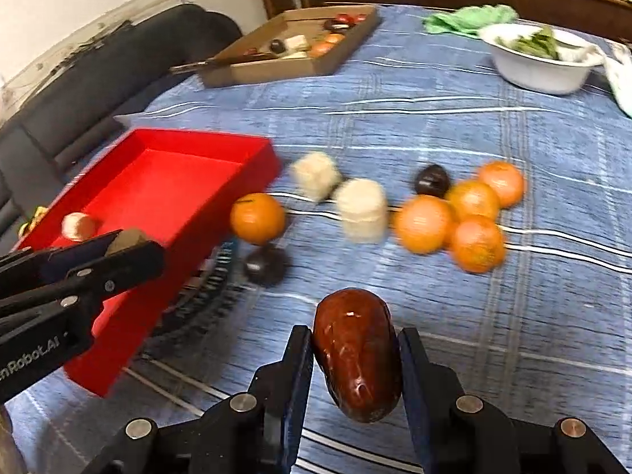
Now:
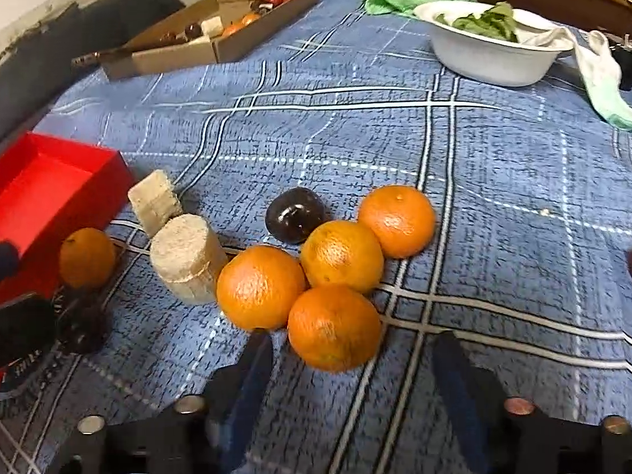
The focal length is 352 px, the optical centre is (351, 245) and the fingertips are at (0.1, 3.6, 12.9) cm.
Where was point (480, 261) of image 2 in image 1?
[554, 209]
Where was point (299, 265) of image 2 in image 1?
[449, 207]
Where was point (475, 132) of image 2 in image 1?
[537, 128]
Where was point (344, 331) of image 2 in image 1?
[490, 238]
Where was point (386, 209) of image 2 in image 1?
[496, 174]
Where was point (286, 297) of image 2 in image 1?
[448, 224]
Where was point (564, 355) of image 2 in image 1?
[613, 266]
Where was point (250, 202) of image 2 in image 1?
[387, 177]
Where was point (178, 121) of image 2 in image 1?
[304, 120]
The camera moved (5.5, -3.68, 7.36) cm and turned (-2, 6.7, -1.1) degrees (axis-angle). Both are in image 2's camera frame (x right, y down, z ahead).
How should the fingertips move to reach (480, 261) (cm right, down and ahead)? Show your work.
In image 1: (554, 209)
Lens distortion: too large to triangulate
Depth ~ 15.5 cm
Right of the camera ~ 6.0 cm
Down from the camera ~ 0.7 cm
From the fingertips = (right, down, depth) - fingertips = (6.0, 0.7, 15.5) - (0.1, 3.6, 12.9) = (5.9, -2.9, 2.6) cm
Between the fingers? no
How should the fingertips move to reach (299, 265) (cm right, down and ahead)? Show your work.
In image 1: (449, 207)
Lens distortion: small
Without the rotation = (449, 207) rotated by (2, -6.7, 1.1) degrees = (407, 197)
Shift in x = 407 - 299 = 108 px
Pixels from centre = 407 - 351 = 56 px
Depth = (focal length * move right - pixels from centre * move ahead) / shift = (352 * 5.5 - 56 * 7.36) / 108 = (1936 - 412.16) / 108 = 1523.84 / 108 = 14.1 cm
Right of the camera = (x - centre x) * depth / focal length = (299 - 351) * 14.1 / 352 = -2.1 cm
Down from the camera = (y - centre y) * depth / focal length = (265 - 245) * 14.1 / 352 = 0.8 cm
From the fingertips = (right, down, depth) - fingertips = (-2.1, 0.8, 14.1) - (0.1, 3.6, 12.9) = (-2.2, -2.8, 1.2) cm
Between the fingers? no
